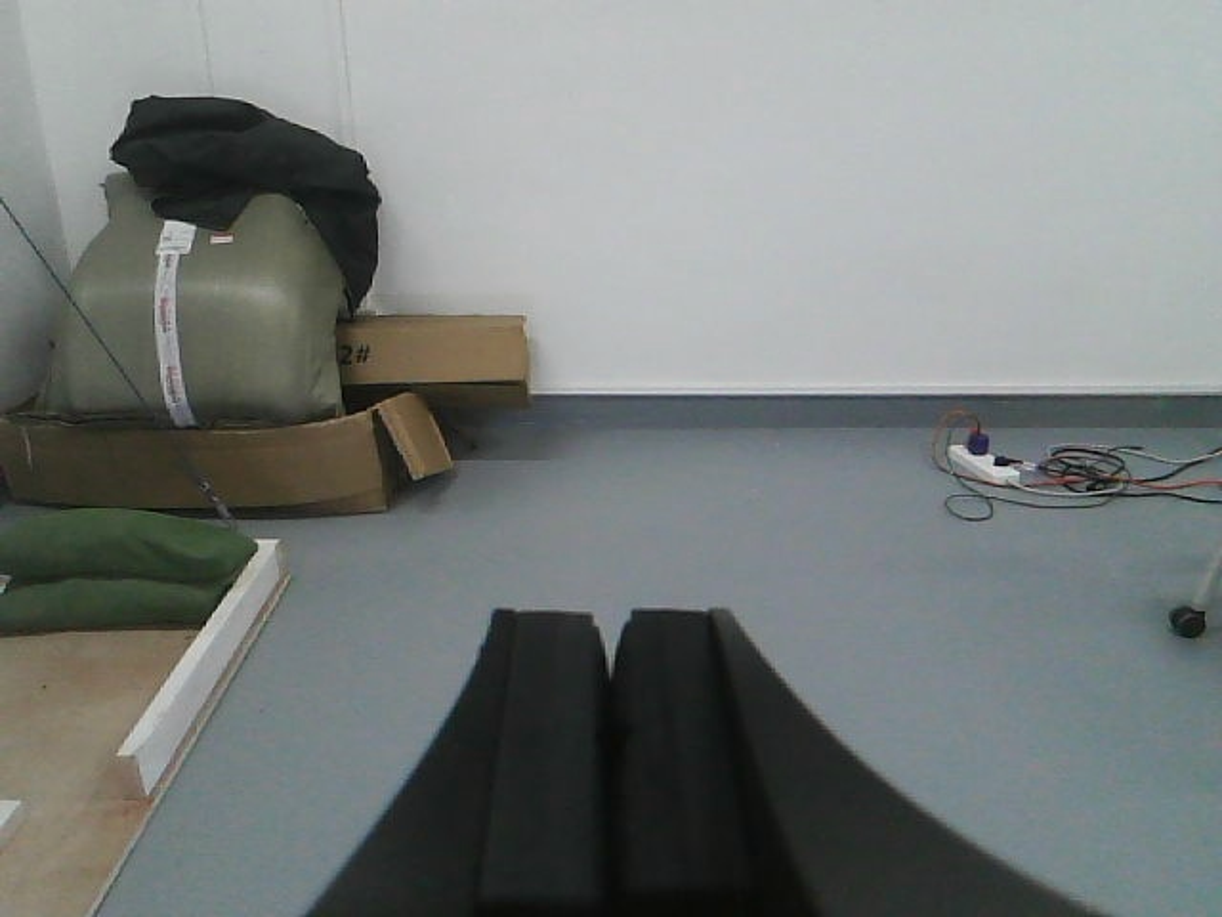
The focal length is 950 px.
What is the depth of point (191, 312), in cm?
205.2
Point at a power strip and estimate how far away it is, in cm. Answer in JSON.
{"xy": [974, 467], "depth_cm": 243.0}
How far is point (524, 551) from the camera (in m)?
2.051
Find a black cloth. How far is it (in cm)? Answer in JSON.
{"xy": [205, 151], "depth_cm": 217.1}
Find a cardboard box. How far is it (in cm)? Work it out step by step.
Location: (464, 362)
Opposite edges: (432, 316), (432, 404)
Apparent size = 404 - 316 = 88 px
Physical size ≈ 23.5 cm
Depth = focal length · physical size / apparent size = 950 · 23.5 / 88 = 253.7 cm
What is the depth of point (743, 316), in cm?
262.2
